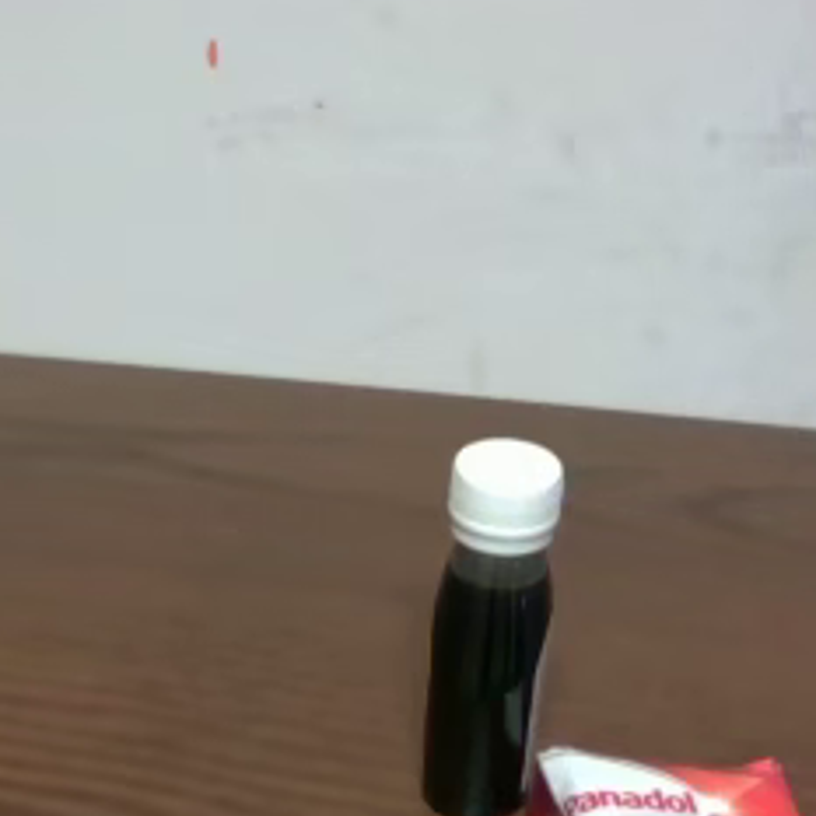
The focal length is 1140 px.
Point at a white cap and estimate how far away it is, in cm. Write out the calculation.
Position in the image: (502, 467)
Opposite edges: (506, 439), (506, 555)
Span in the image = 555 - 439 = 116 px
Physical span ≈ 3.2 cm
Depth = focal length * physical span / span in the image = 1140 * 3.2 / 116 = 31.4 cm
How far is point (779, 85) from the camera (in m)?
0.508
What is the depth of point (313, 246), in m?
0.591
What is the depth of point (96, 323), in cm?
64.0
